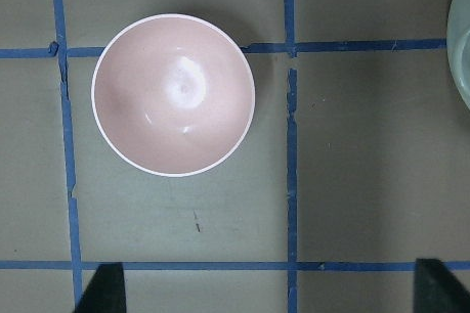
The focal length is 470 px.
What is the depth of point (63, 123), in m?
0.509
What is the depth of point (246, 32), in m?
0.486
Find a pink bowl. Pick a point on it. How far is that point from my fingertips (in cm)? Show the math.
Where the fingertips would meet: pixel (265, 273), depth ≈ 16.0 cm
Pink bowl: pixel (173, 94), depth ≈ 48.8 cm
Forward = object depth - fingertip depth = 48.8 - 16.0 = 32.8 cm
Right of the fingertips ≈ -7.1 cm
Down from the fingertips ≈ -6.5 cm
Straight-line distance = sqrt(forward^2 + right^2 + down^2) = sqrt(32.8^2 + (-7.1)^2 + (-6.5)^2) = 34.2 cm
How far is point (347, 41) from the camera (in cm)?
48.1
